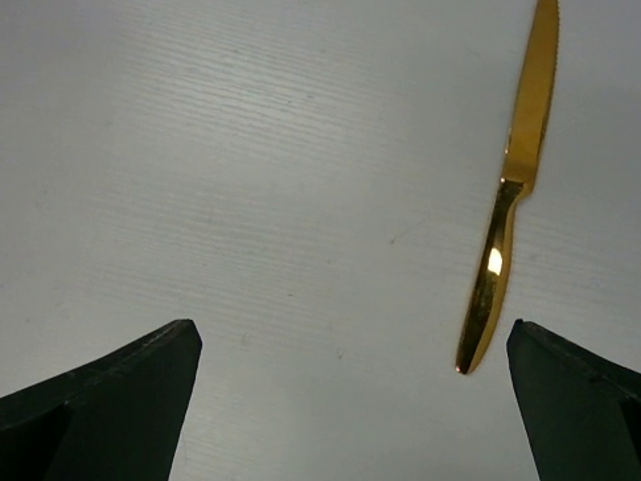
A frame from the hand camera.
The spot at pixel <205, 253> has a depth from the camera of 29 cm.
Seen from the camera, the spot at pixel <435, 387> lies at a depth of 27 cm.
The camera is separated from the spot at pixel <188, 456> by 29 cm.
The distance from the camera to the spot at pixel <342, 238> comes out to 28 cm.
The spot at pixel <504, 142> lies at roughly 27 cm from the camera.
